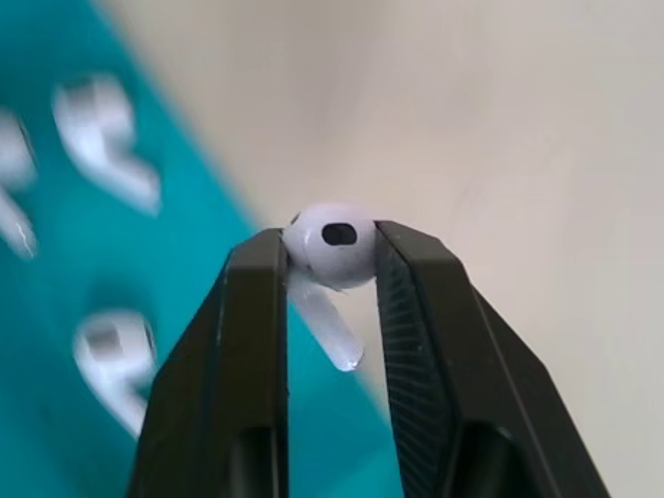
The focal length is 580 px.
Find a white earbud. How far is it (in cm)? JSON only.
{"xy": [113, 344], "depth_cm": 14.7}
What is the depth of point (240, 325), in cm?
6.9
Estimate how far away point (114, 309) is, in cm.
15.3
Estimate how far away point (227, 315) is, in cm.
7.0
